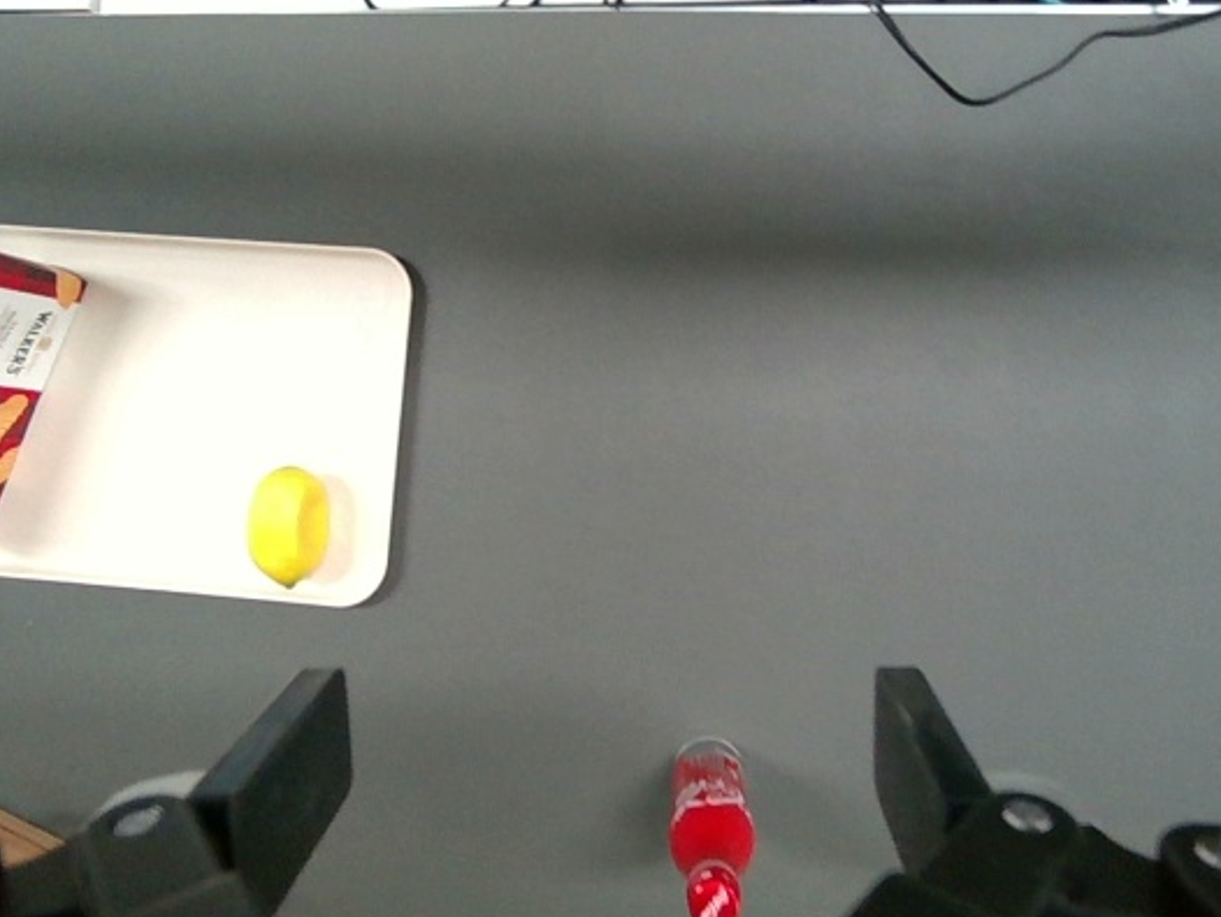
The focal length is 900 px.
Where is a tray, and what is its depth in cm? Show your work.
Location: (163, 423)
Endpoints: (145, 587), (176, 238)
Size in pixels = √((176 - 145)² + (587 - 238)²) = 350 px
Actual size ≈ 26.8 cm
Depth = focal length × actual size / size in pixels = 900 × 26.8 / 350 = 68.9 cm
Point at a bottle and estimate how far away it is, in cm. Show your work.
Location: (711, 841)
Endpoints: (669, 835), (755, 835)
Size in pixels = 755 - 669 = 86 px
Actual size ≈ 4.9 cm
Depth = focal length × actual size / size in pixels = 900 × 4.9 / 86 = 51.3 cm
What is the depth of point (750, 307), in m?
0.68
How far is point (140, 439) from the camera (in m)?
0.68
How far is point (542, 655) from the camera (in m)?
0.66
